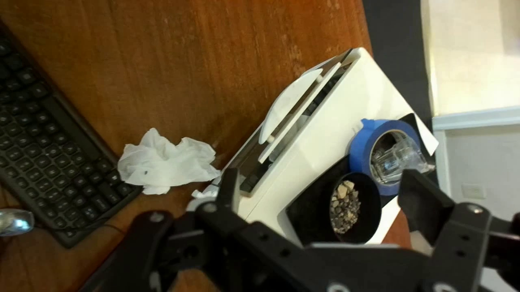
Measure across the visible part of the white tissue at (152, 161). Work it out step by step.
True span ≈ 15.2 cm
Endpoints: (119, 172), (209, 145)
Span in the image = √((209 - 119)² + (172 - 145)²) = 94 px
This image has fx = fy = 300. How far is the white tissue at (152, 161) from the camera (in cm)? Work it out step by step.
Distance = focal length × true span / span in the image = 300 × 15.2 / 94 = 48.5 cm
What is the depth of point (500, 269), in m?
0.115
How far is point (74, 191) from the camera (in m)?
0.450
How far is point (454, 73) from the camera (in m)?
1.671
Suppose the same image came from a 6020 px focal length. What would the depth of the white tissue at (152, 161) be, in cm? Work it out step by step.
Distance = focal length × true span / span in the image = 6020 × 15.2 / 94 = 973.4 cm
